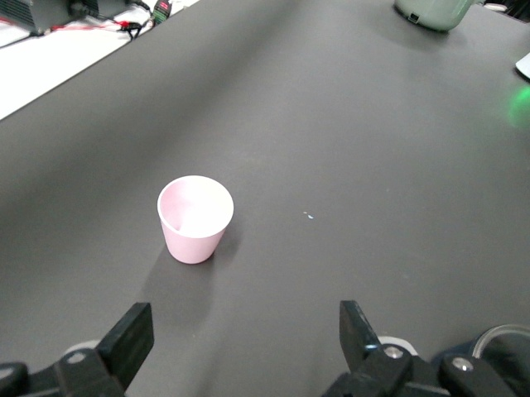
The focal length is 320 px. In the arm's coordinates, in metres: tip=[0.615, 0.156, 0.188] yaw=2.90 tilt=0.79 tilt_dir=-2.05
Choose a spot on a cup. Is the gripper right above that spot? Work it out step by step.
Cup: pixel (195, 218)
Going straight down, the gripper lands at: (213, 385)
Gap right in the image ~ -0.041 m
Gap up in the image ~ 0.171 m
Image right, in the arm's axes = (cos(yaw), sin(yaw)) = (cos(2.90), sin(2.90)) = (-0.971, 0.239)
Image up, in the arm's axes = (-sin(yaw), cos(yaw)) = (-0.239, -0.971)
Move = gap right * image right + gap up * image up = -0.041 * (-0.971, 0.239) + 0.171 * (-0.239, -0.971) = (-0.001, -0.176) m
Goal = tip + move = (0.615, 0.156) + (-0.001, -0.176) = (0.614, -0.020) m
Distance to move = sqrt((-0.001)**2 + (-0.176)**2) = 0.176 m
Lined up (within 0.02 m)? 0.176 >= 0.02, so no
